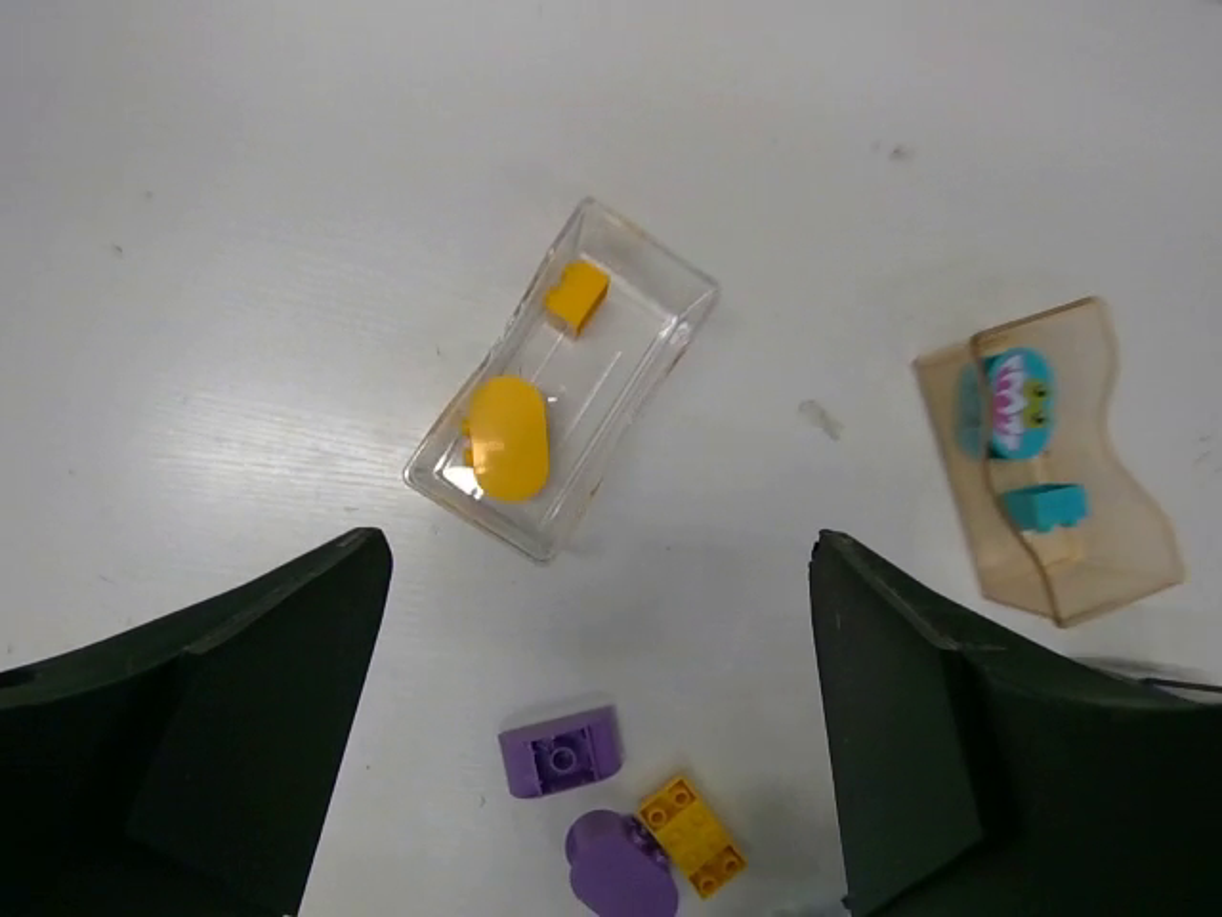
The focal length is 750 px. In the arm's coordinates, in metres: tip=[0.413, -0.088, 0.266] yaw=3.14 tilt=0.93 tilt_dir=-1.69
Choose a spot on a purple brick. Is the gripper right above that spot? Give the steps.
Purple brick: pixel (566, 753)
Where the gripper would land: (528, 512)
Offset right in the image ≈ 0.020 m
Offset up in the image ≈ -0.126 m
Image right, in the arm's axes = (cos(yaw), sin(yaw)) = (cos(3.14), sin(3.14)) = (-1.000, 0.002)
Image up, in the arm's axes = (-sin(yaw), cos(yaw)) = (-0.002, -1.000)
Move = offset right * image right + offset up * image up = 0.020 * (-1.000, 0.002) + (-0.126) * (-0.002, -1.000) = (-0.020, 0.126) m
Target = tip + move = (0.413, -0.088) + (-0.020, 0.126) = (0.393, 0.038) m
Length of the move = sqrt((-0.020)^2 + 0.126^2) = 0.128 m
Lined up (within 0.02 m)? 0.128 >= 0.02, so no
